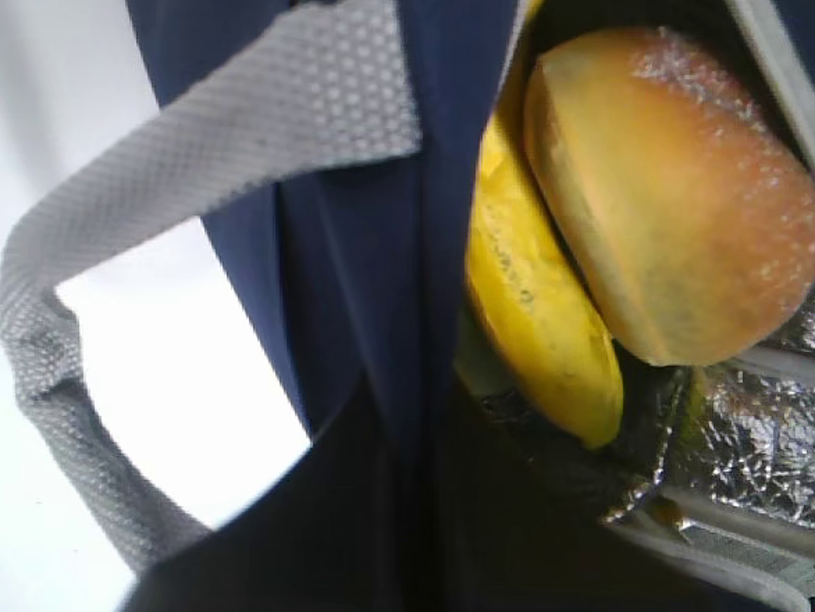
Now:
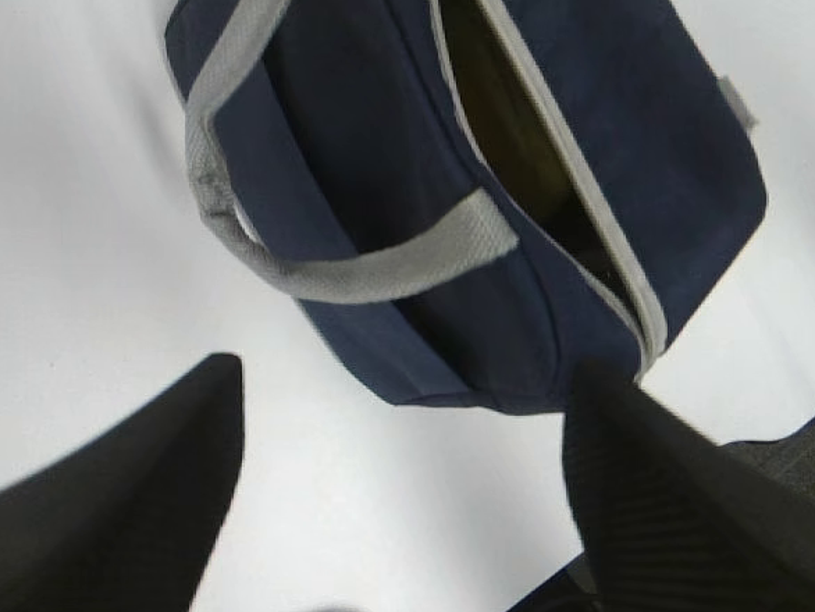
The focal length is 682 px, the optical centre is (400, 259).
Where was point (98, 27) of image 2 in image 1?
out of view
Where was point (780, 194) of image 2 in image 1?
out of view
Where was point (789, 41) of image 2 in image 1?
out of view
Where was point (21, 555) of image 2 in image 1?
on the gripper
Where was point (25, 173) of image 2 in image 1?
out of view
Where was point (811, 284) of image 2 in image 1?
out of view
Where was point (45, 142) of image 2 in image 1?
out of view
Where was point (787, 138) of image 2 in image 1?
out of view
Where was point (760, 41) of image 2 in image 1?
out of view
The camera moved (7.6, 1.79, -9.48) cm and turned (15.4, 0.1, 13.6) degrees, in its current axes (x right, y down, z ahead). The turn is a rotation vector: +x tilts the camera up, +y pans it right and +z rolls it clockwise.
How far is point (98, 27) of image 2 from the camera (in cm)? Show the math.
Same point in image 1: out of view, so can't triangulate
Depth by eye: about 38.1 cm
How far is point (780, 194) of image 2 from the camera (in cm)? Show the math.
Same point in image 1: out of view, so can't triangulate
Depth by eye: about 45.8 cm
